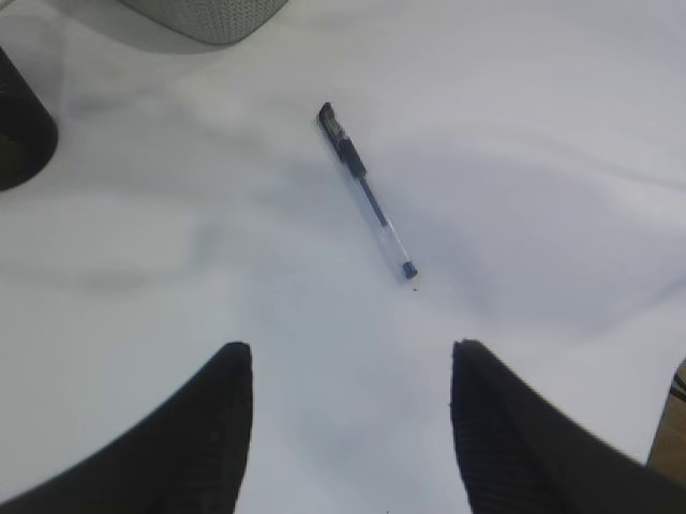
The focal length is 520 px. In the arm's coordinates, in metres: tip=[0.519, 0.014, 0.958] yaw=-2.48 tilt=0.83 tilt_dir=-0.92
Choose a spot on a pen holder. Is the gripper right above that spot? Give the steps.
Pen holder: pixel (215, 21)
Where the gripper would land: (341, 453)
Error right in the image ≈ -0.099 m
Error up in the image ≈ 0.299 m
Image right, in the arm's axes = (cos(yaw), sin(yaw)) = (cos(-2.48), sin(-2.48)) = (-0.789, -0.614)
Image up, in the arm's axes = (-sin(yaw), cos(yaw)) = (0.614, -0.789)
Move = error right × image right + error up × image up = -0.099 × (-0.789, -0.614) + 0.299 × (0.614, -0.789) = (0.262, -0.175) m
New position = tip + move = (0.519, 0.014) + (0.262, -0.175) = (0.781, -0.161) m
Length of the move = √(0.262² + (-0.175)²) = 0.315 m
Lined up (within 0.02 m)? 0.315 ≥ 0.02, so no
